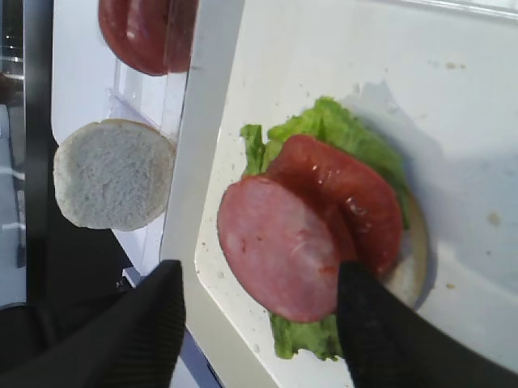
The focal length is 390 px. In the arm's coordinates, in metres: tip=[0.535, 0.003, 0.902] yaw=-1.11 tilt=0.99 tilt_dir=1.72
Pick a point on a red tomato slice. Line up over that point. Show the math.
Red tomato slice: at (308, 166)
Spot straight below the gripper: (332, 272)
Error right in the picture ≈ -0.016 m
Error up in the picture ≈ 0.036 m
Picture right, in the arm's axes = (cos(yaw), sin(yaw)) = (cos(-1.11), sin(-1.11)) = (0.445, -0.896)
Picture up, in the arm's axes = (-sin(yaw), cos(yaw)) = (0.896, 0.445)
Move = error right * picture right + error up * picture up = -0.016 * (0.445, -0.896) + 0.036 * (0.896, 0.445) = (0.025, 0.030) m
Goal = tip + move = (0.535, 0.003) + (0.025, 0.030) = (0.560, 0.033) m
Distance to move = sqrt(0.025^2 + 0.030^2) = 0.039 m
Lined up before moving (within 0.02 m)? 0.039 >= 0.02, so no
